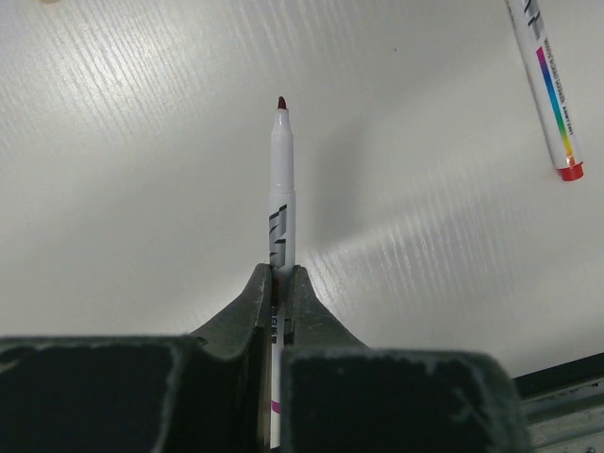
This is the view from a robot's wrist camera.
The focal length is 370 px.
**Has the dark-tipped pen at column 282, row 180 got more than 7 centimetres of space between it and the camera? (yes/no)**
yes

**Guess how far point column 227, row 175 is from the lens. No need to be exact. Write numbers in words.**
eighteen centimetres

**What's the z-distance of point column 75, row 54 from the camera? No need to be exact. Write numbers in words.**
seventeen centimetres

